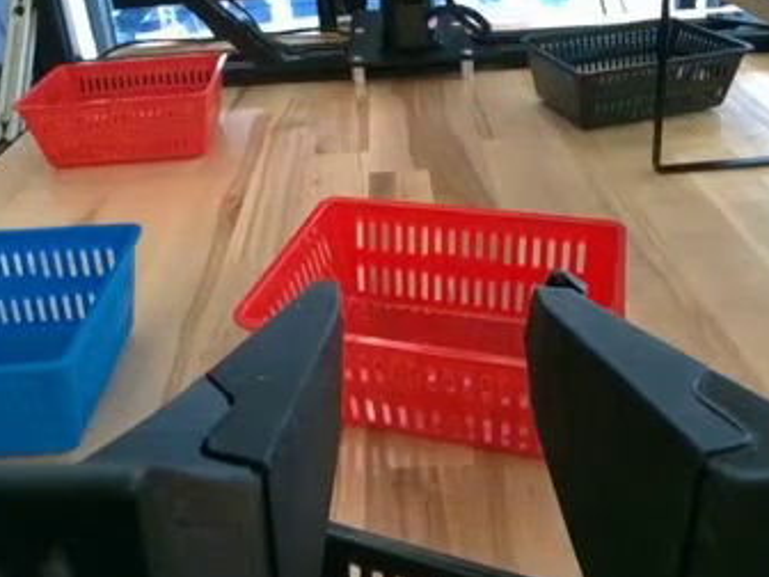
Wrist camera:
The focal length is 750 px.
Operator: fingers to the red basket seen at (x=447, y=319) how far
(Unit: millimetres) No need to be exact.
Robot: 277 mm
